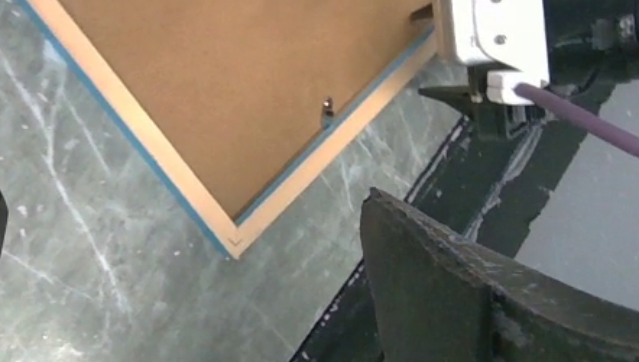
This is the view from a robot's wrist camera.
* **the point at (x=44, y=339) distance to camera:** 14.1 inches
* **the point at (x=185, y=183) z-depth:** 15.3 inches
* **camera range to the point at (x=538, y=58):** 12.7 inches
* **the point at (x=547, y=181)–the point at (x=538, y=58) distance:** 11.0 inches
